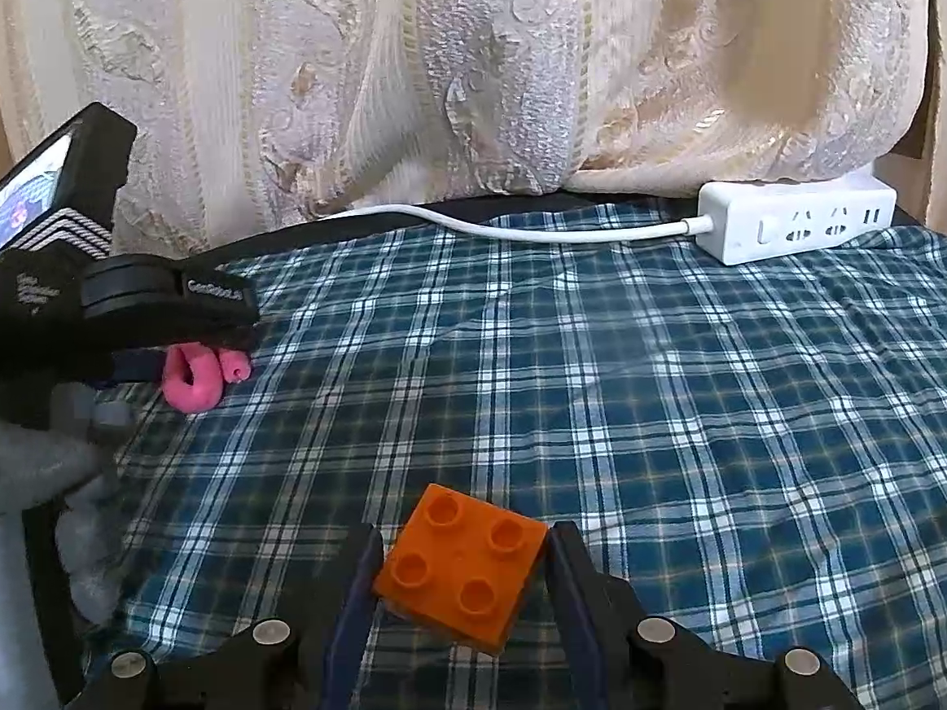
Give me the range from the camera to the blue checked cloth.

15.9 centimeters.

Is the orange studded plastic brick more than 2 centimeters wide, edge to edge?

Yes.

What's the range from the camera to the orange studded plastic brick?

10.5 centimeters.

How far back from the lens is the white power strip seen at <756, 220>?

24.3 centimeters.

